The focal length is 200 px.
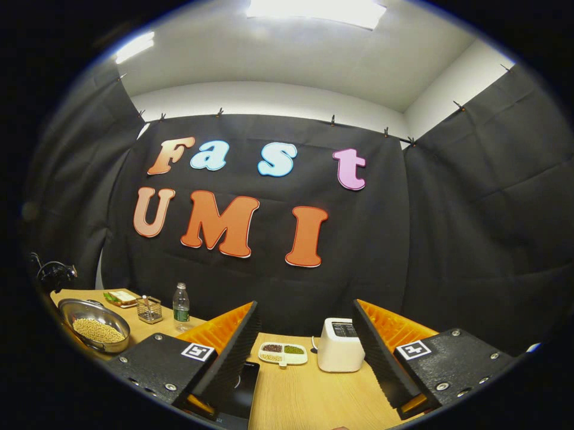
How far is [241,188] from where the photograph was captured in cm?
90.4

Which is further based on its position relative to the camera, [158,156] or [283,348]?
[158,156]

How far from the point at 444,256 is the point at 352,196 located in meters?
0.568

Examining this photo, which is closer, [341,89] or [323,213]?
[323,213]

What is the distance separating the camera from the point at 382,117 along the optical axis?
5.704 feet

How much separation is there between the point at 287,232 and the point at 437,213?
2.436ft

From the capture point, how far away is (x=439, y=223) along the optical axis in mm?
692

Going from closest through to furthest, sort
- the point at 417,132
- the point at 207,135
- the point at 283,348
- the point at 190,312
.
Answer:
1. the point at 283,348
2. the point at 190,312
3. the point at 207,135
4. the point at 417,132

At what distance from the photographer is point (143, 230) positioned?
33.58 inches

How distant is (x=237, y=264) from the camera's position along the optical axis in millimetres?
824

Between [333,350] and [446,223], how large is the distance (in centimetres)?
76.5

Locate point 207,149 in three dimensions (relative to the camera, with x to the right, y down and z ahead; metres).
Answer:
(-0.472, -0.437, 0.995)

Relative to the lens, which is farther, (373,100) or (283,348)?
(373,100)

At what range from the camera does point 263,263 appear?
828 mm

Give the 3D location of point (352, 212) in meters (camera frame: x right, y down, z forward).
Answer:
(0.317, -0.016, 0.890)

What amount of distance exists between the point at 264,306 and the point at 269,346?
11.01 inches

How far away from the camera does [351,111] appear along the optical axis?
172.3 centimetres

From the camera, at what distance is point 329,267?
82.7 cm

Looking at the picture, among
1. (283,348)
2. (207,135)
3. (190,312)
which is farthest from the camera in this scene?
(207,135)

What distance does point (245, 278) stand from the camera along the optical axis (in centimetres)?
80.9

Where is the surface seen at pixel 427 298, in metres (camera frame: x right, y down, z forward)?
(0.639, 0.444, 0.626)

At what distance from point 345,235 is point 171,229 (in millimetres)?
873

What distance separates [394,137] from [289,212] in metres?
0.910
